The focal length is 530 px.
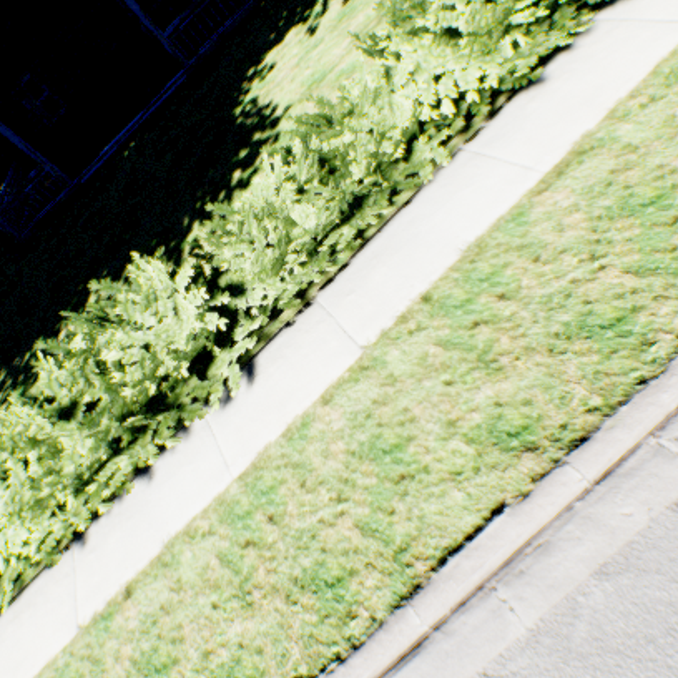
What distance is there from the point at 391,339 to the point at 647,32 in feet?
12.0

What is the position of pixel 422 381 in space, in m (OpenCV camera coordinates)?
(0.66, 0.34, 4.44)

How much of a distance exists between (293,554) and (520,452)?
6.27 feet

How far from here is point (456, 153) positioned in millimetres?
5786

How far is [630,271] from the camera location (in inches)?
156

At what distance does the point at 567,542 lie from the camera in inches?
133

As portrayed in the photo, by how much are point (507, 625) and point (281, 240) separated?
3.96 metres

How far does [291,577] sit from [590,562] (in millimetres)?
2089

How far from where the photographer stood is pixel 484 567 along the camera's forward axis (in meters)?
3.45

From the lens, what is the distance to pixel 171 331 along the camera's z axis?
221 inches

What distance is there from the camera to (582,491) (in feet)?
11.4

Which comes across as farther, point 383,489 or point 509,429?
point 383,489

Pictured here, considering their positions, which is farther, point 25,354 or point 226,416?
point 25,354

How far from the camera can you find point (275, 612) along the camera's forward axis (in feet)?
13.3

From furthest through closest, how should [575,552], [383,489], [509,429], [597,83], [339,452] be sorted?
[597,83]
[339,452]
[383,489]
[509,429]
[575,552]

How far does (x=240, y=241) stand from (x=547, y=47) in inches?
142

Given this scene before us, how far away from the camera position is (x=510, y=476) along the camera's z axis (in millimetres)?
3649

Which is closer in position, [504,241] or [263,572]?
[263,572]

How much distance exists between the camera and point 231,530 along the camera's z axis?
471 cm

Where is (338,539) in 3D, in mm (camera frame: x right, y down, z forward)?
(-30, 1521, 4088)

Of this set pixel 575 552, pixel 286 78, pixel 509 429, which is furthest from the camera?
pixel 286 78

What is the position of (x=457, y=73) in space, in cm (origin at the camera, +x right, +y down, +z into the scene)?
(118, -271, 556)

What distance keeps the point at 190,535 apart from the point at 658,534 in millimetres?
3736
